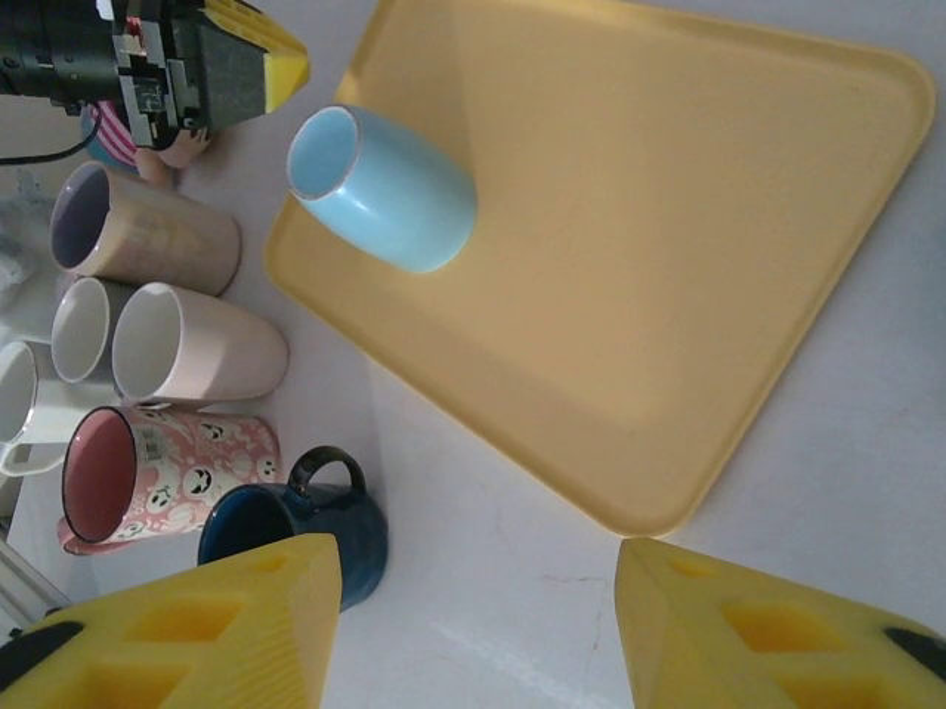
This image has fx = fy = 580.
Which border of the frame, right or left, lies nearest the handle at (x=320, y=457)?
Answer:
left
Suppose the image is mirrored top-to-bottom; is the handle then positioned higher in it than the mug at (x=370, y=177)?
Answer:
yes
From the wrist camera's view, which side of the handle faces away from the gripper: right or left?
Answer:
left
